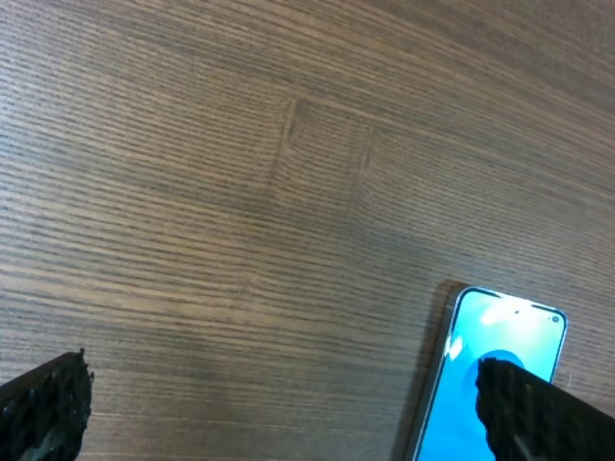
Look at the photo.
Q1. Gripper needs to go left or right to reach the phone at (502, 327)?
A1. Going by the photo, right.

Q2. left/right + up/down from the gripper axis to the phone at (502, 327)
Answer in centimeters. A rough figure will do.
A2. Move the gripper 10 centimeters to the right and 6 centimeters down.

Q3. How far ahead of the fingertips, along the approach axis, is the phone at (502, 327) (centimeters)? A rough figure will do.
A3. I'd say 9 centimeters.

